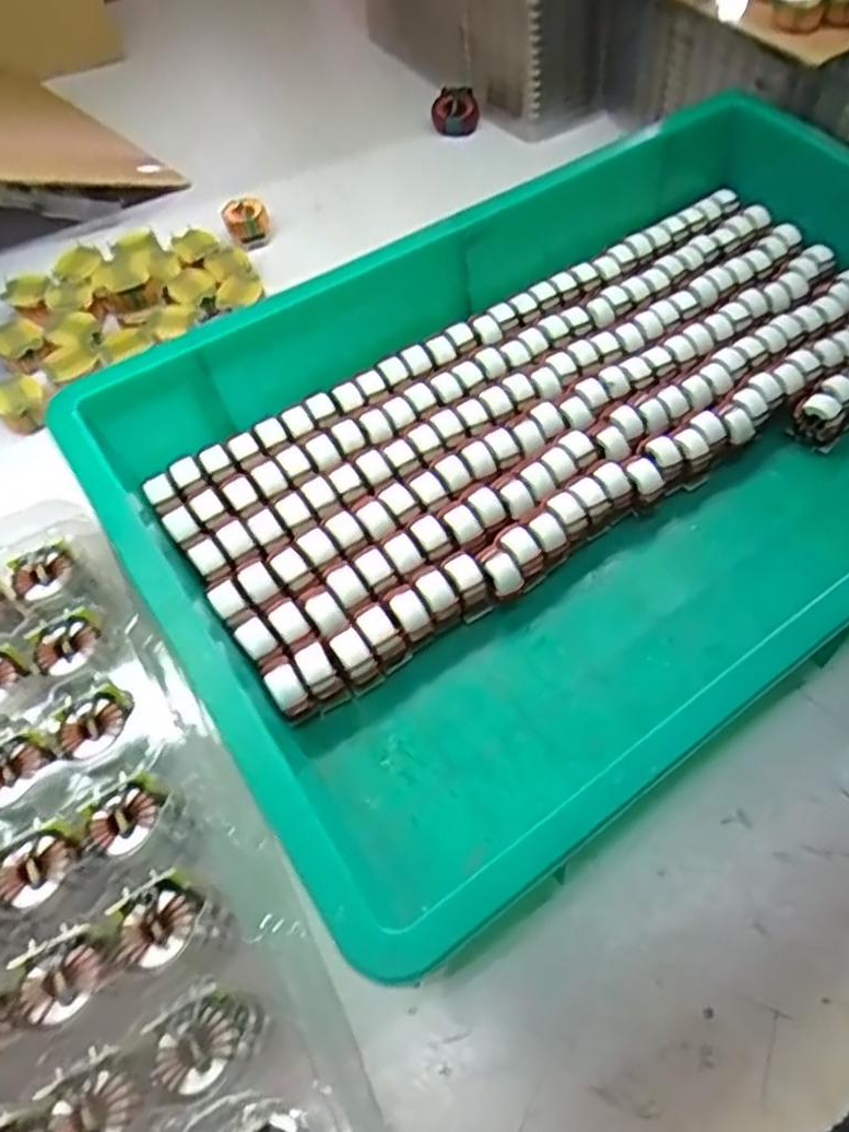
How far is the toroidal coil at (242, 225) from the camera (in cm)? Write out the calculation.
Endpoints: (246, 195), (246, 248)
Real size: about 3.5 cm
Size in pixels = 248 - 195 = 53 px
Focal length: about 760 px
Depth = focal length * real size / size in pixels = 760 * 3.5 / 53 = 50.2 cm
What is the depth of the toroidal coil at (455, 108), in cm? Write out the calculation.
Endpoints: (455, 86), (455, 137)
Real size: about 4.0 cm
Size in pixels = 137 - 86 = 51 px
Depth = focal length * real size / size in pixels = 760 * 4.0 / 51 = 59.6 cm
